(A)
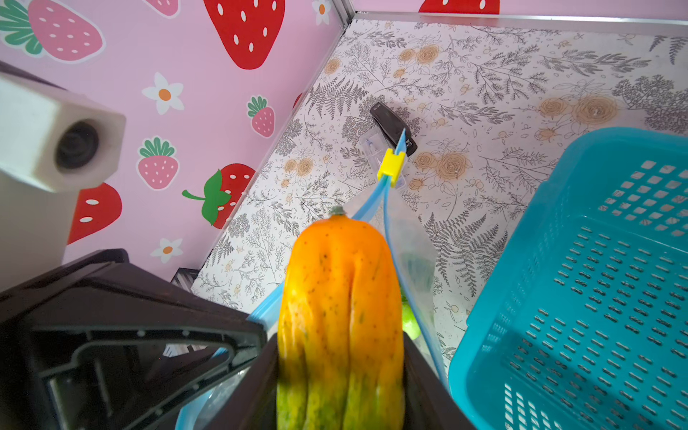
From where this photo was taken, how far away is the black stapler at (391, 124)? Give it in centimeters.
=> 38.7 centimeters
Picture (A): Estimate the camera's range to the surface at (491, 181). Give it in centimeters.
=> 33.3 centimeters
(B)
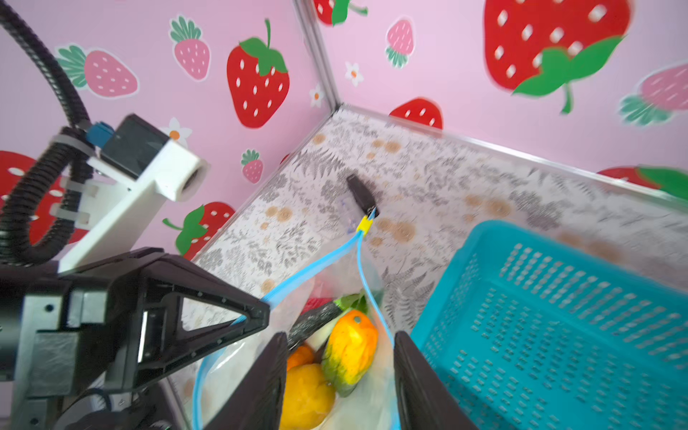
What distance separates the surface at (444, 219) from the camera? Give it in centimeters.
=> 45.9 centimeters
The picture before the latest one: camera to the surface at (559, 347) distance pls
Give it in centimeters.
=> 25.3 centimeters
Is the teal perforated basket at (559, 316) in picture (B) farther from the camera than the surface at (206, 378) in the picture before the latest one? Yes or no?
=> Yes
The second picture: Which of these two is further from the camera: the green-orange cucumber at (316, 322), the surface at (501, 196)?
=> The surface at (501, 196)
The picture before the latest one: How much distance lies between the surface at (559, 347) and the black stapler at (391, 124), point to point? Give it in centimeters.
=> 32.9 centimeters
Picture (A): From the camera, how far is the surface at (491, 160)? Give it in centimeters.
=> 34.1 centimeters
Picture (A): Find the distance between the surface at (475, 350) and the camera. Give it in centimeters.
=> 20.3 centimeters
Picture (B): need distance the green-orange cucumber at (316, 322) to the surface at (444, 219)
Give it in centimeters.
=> 29.3 centimeters
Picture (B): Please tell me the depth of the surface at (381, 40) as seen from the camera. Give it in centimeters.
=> 53.5 centimeters
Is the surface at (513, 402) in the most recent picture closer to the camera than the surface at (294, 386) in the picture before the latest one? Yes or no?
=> No
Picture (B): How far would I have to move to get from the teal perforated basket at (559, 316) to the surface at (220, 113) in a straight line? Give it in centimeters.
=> 71.2 centimeters
